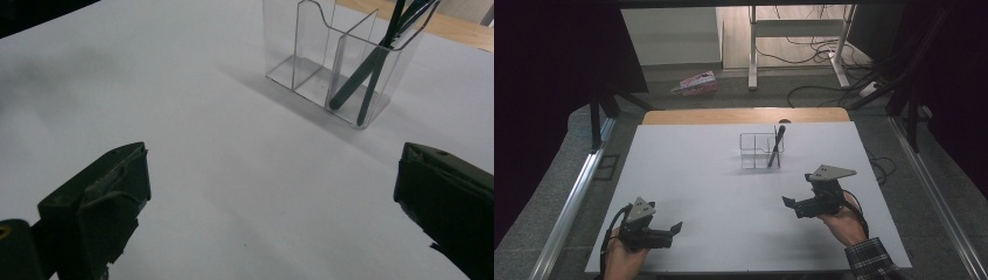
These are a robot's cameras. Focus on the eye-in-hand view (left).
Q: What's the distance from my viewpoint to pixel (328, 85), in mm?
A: The depth is 232 millimeters.
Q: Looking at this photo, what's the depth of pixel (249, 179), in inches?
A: Around 8.6 inches.
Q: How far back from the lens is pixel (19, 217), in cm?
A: It's 21.4 centimeters away.
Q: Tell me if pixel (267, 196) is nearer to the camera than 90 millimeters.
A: No.
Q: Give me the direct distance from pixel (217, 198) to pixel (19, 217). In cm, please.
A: I'd say 16.8 centimeters.
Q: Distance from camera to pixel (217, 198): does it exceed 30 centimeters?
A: No.
